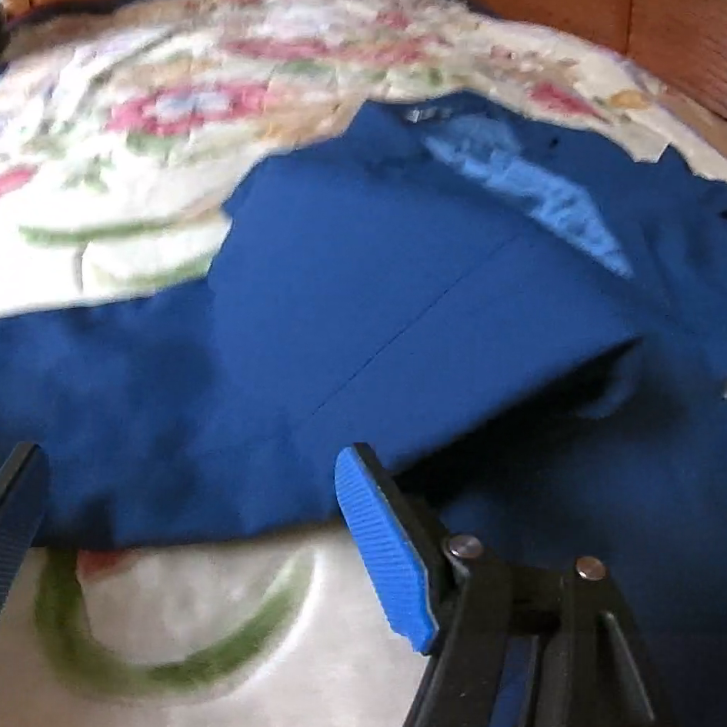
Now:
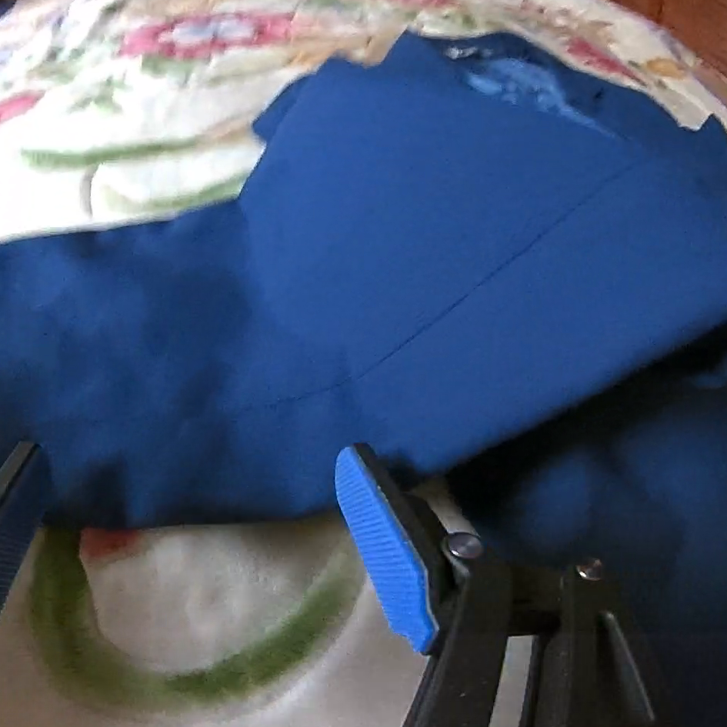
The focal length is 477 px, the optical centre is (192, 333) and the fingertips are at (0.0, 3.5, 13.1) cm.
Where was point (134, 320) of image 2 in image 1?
[119, 382]
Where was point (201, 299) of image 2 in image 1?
[173, 365]
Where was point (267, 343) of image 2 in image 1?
[226, 399]
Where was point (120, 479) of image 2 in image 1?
[108, 512]
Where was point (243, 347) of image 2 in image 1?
[207, 403]
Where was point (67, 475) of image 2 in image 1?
[66, 506]
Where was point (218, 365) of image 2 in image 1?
[187, 418]
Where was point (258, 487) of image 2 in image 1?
[218, 515]
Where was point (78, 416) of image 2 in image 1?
[73, 460]
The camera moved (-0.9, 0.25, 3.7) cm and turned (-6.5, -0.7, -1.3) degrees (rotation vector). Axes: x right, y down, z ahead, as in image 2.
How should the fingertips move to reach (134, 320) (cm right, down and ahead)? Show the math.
Match in image 1: (119, 382)
Lens distortion: small
With the camera's turn undone = (119, 382) rotated by (6.5, 0.7, 1.3) degrees = (125, 326)
Parallax in x = 125 - 134 = -9 px, too small to triangulate
Estimated depth: about 16.7 cm
Right of the camera = (x - centre x) * depth / focal length = (134 - 192) * 16.7 / 477 = -2.0 cm
Down from the camera = (y - centre y) * depth / focal length = (320 - 333) * 16.7 / 477 = -0.5 cm
Offset = (right, down, depth) - fingertips = (-2.0, -0.5, 16.7) - (0.0, 3.5, 13.1) = (-2.0, -4.0, 3.6) cm
Is that point where the fingertips would close? no
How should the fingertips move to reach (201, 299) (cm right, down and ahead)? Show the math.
Match in image 1: (173, 365)
Lens distortion: small
With the camera's turn undone = (173, 365) rotated by (6.5, 0.7, 1.3) degrees = (179, 310)
Parallax in x = 179 - 201 = -22 px
Pixels from centre = 179 - 192 = -13 px
Depth = (focal length * move right - pixels from centre * move ahead) / parallax = (477 * (-0.9) - (-13) * 3.7) / (-22) = (-429.3 - (-48.1)) / (-22) = -381.2 / (-22) = 17.3 cm
Right of the camera = (x - centre x) * depth / focal length = (201 - 192) * 17.3 / 477 = 0.3 cm
Down from the camera = (y - centre y) * depth / focal length = (299 - 333) * 17.3 / 477 = -1.2 cm
Offset = (right, down, depth) - fingertips = (0.3, -1.2, 17.3) - (0.0, 3.5, 13.1) = (0.3, -4.7, 4.2) cm
Is that point where the fingertips would close? no
